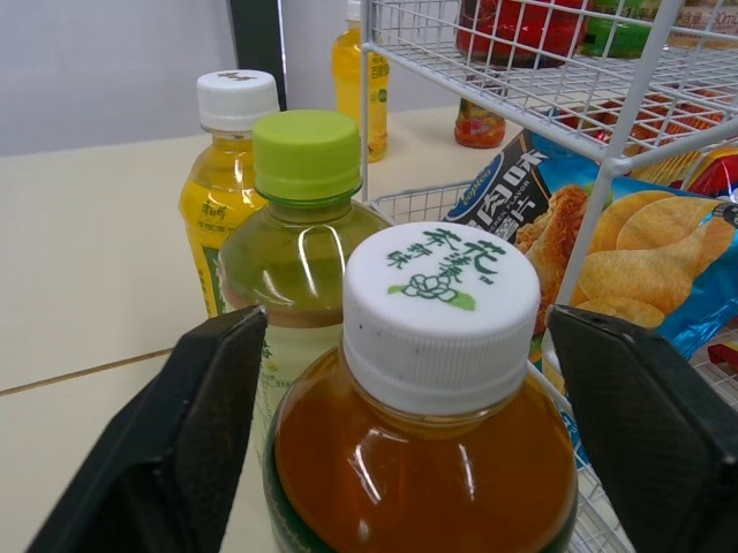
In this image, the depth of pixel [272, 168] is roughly 11.7 cm.
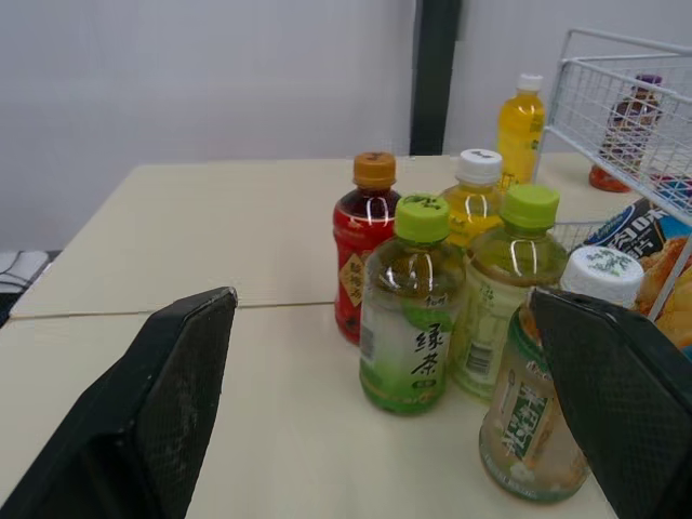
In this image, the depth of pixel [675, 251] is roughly 29.4 cm.
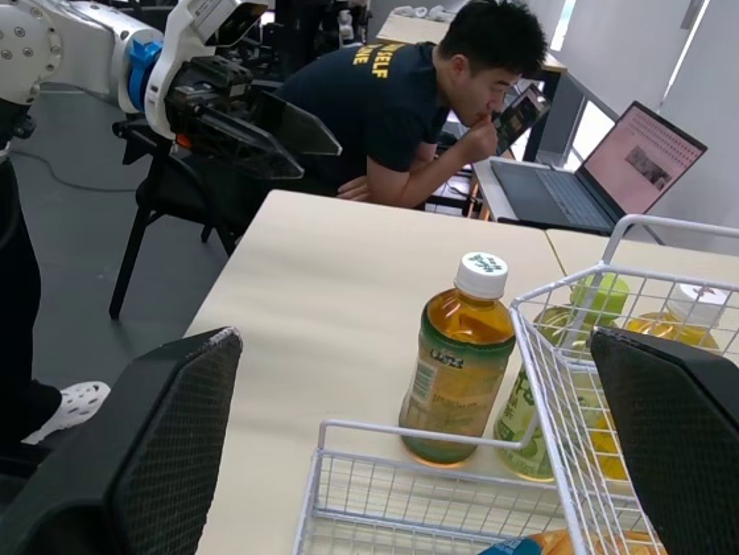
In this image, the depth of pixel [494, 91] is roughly 100.2 cm.
